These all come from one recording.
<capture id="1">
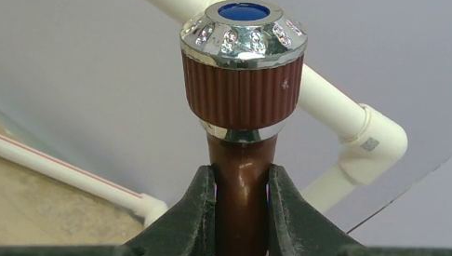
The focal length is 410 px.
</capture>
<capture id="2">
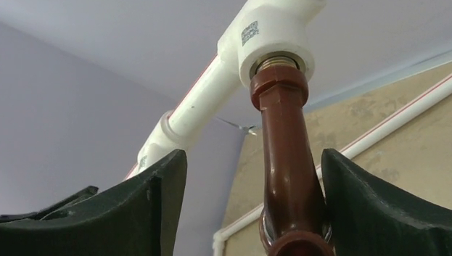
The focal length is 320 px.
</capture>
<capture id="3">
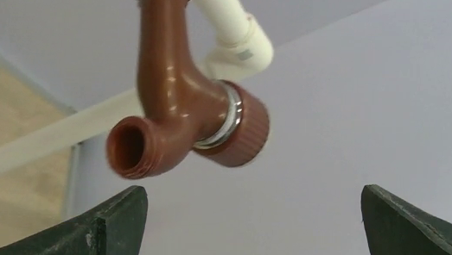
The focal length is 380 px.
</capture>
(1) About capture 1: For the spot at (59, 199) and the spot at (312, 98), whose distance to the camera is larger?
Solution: The spot at (59, 199)
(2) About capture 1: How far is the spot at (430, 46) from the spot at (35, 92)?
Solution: 0.509 m
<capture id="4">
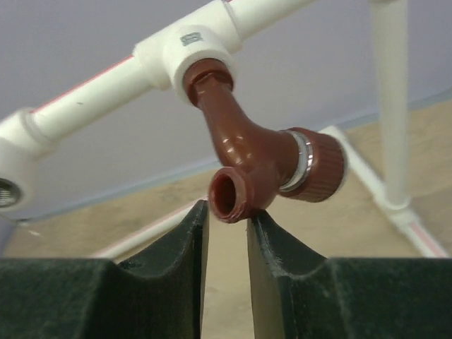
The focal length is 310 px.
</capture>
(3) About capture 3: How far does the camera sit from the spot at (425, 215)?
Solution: 0.101 m
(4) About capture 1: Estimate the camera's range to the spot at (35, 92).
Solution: 0.563 m
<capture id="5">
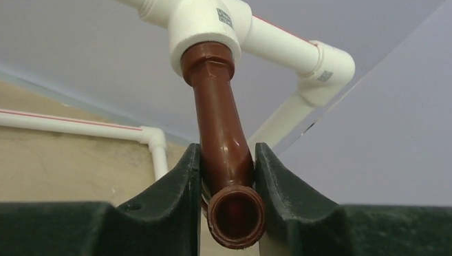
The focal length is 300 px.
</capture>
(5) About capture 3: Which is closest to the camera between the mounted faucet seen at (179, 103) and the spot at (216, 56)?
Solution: The mounted faucet seen at (179, 103)
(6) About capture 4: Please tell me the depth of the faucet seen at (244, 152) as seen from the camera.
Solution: 0.124 m
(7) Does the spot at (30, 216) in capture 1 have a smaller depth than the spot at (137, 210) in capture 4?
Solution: Yes
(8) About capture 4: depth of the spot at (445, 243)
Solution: 0.406 m
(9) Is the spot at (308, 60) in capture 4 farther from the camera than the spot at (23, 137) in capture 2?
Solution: No
